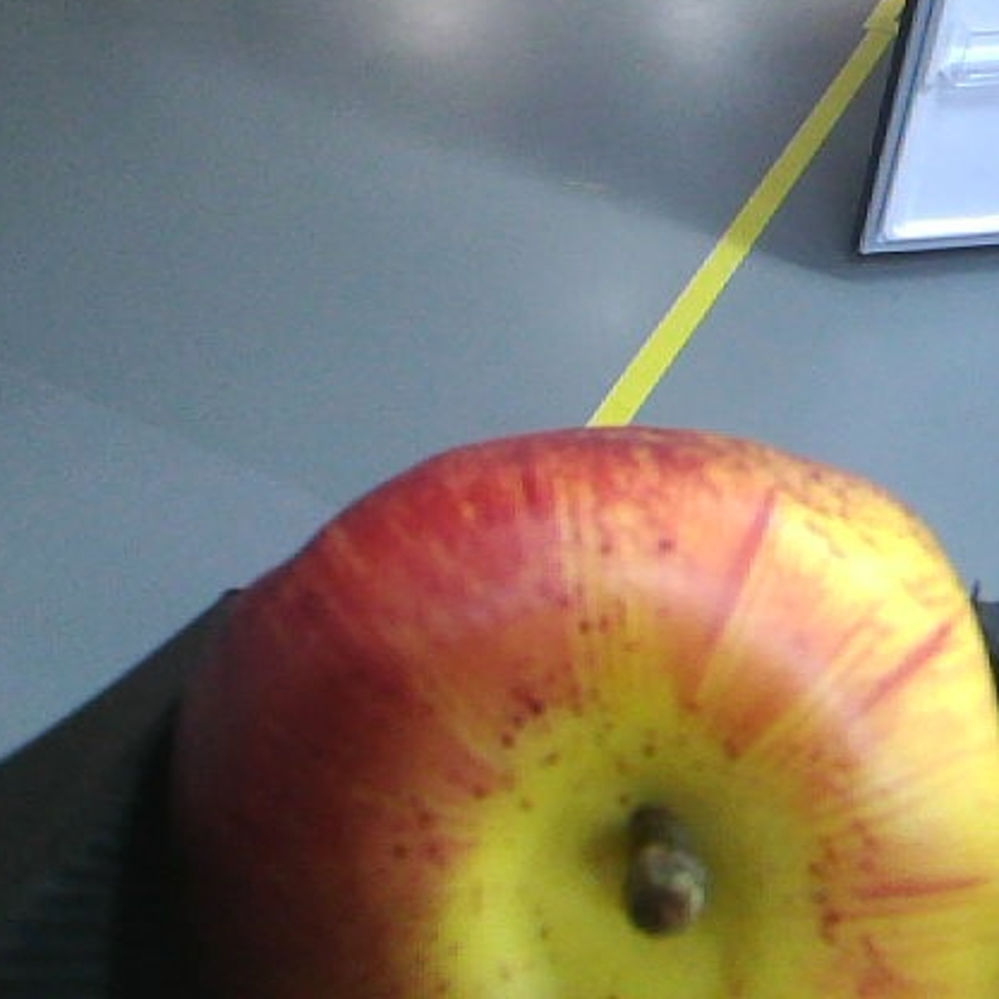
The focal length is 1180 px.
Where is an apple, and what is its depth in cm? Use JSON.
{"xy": [607, 712], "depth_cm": 8.5}
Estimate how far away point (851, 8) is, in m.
2.629
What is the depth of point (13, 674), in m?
1.449
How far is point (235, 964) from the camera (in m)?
0.091
